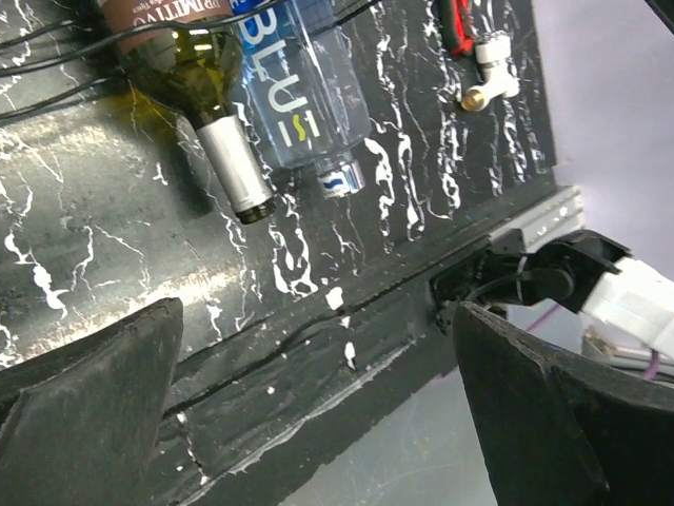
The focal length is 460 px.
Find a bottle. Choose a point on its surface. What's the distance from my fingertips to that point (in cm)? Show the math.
Where the fingertips would meet: at (316, 311), depth ~ 14.9 cm
Bottle: at (299, 79), depth ~ 30.6 cm
Forward = object depth - fingertip depth = 30.6 - 14.9 = 15.7 cm
Right of the fingertips ~ -1.4 cm
Down from the fingertips ~ -13.7 cm
Distance = sqrt(forward**2 + right**2 + down**2) = sqrt(15.7**2 + (-1.4)**2 + (-13.7)**2) = 20.9 cm
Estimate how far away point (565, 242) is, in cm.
46.0
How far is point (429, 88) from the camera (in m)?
0.504
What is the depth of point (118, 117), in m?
0.304
